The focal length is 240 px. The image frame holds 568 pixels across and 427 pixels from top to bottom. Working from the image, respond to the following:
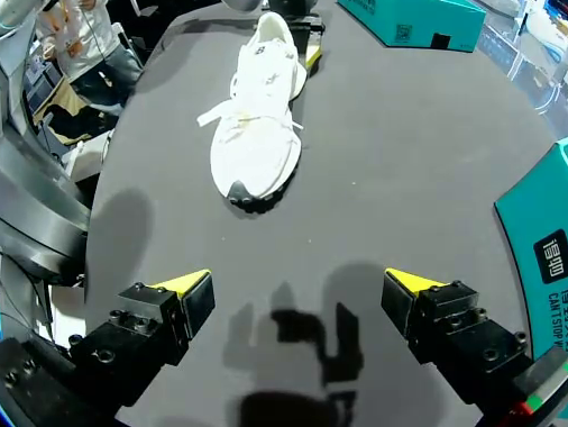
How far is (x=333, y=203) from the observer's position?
27.0 centimetres

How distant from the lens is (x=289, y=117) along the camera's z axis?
275 millimetres

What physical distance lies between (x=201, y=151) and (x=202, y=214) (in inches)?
4.05

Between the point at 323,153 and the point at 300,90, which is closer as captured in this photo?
the point at 323,153

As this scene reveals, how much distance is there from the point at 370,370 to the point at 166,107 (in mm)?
520

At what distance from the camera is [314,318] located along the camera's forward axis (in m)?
0.22

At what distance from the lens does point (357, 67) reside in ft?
1.21

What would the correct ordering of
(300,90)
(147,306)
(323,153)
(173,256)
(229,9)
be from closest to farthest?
1. (147,306)
2. (173,256)
3. (323,153)
4. (300,90)
5. (229,9)

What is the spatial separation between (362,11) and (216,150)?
0.54 meters

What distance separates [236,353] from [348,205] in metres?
0.21

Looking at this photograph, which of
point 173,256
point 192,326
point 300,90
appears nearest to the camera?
point 192,326

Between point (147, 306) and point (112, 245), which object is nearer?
point (147, 306)

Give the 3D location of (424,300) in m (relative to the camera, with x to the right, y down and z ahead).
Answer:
(0.051, 0.033, 0.072)

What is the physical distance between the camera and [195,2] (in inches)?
62.57

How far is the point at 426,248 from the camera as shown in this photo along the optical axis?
9.17 inches

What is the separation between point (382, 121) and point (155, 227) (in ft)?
1.16

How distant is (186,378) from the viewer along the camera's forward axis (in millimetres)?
207

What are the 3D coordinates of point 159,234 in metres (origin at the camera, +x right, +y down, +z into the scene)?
(-0.163, 0.030, 0.282)

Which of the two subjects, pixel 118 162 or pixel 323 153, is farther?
pixel 118 162

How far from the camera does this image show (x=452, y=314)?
0.06 m

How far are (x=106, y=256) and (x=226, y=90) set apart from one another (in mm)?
347

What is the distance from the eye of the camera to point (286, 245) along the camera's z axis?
0.26 metres

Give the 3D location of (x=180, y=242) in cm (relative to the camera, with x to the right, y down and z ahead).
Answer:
(-12.9, 3.8, 27.5)
